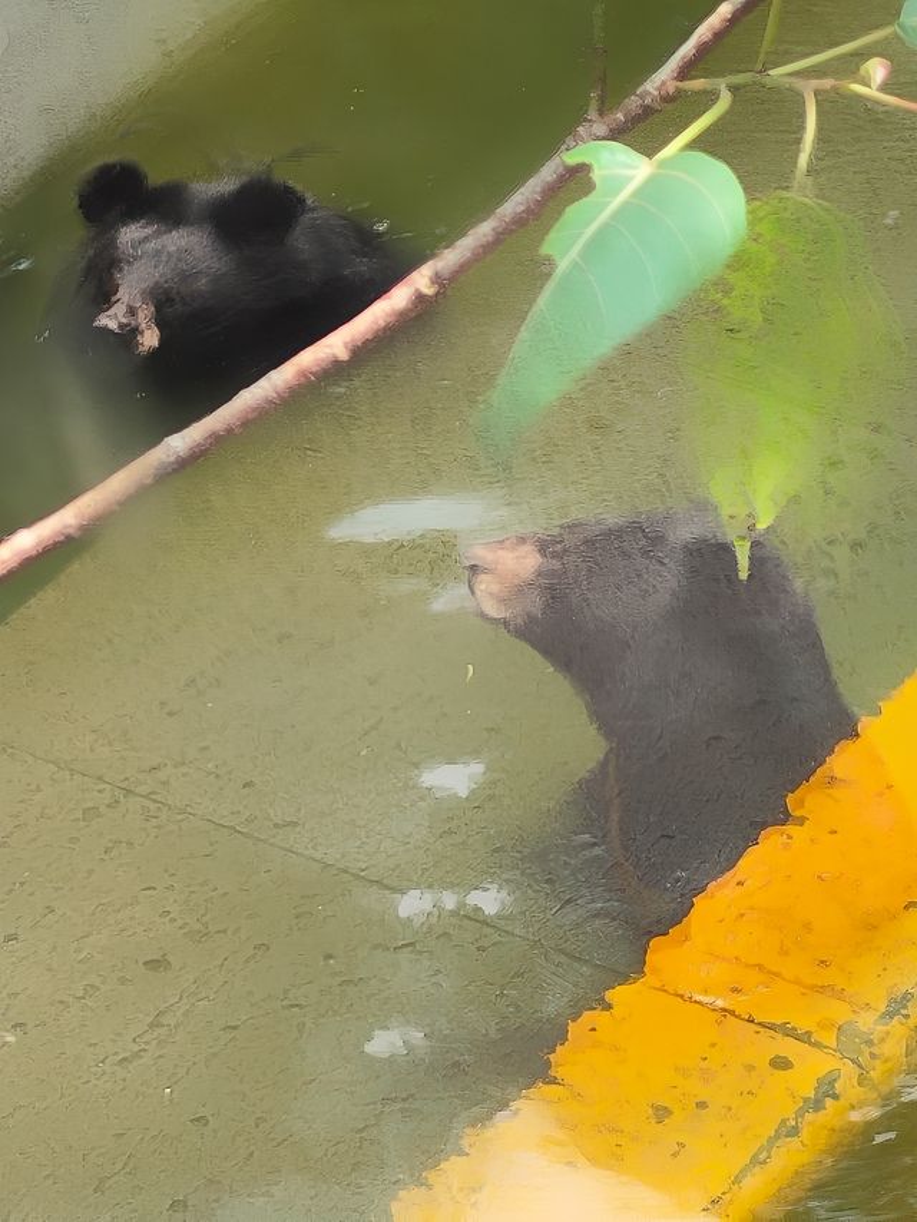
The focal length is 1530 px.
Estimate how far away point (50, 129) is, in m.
0.793
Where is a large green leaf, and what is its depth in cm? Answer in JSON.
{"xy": [788, 360], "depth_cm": 53.1}
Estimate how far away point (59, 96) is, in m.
0.791
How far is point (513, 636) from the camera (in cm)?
74.7
